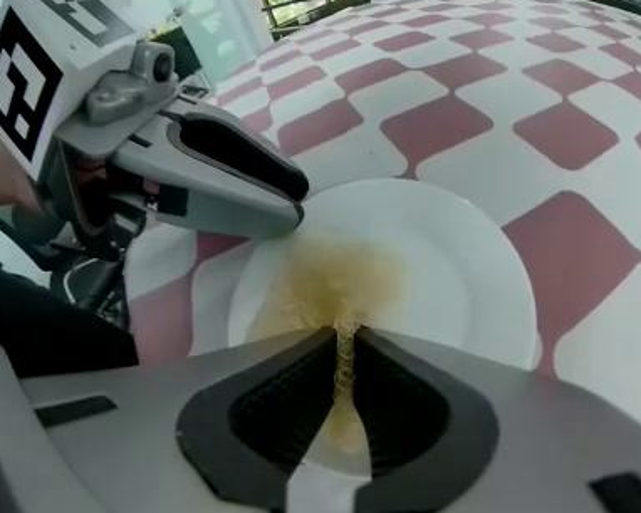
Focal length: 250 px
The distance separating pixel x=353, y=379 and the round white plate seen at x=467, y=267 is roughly 8 centimetres.
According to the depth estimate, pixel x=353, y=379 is 12 centimetres from the camera.
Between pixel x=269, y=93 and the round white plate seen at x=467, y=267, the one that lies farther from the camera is pixel x=269, y=93.
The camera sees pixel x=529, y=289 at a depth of 10 centimetres.
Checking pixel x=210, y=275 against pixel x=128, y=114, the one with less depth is pixel x=128, y=114.
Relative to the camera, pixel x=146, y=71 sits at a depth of 9 centimetres.
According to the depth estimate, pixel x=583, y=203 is 10 centimetres from the camera.
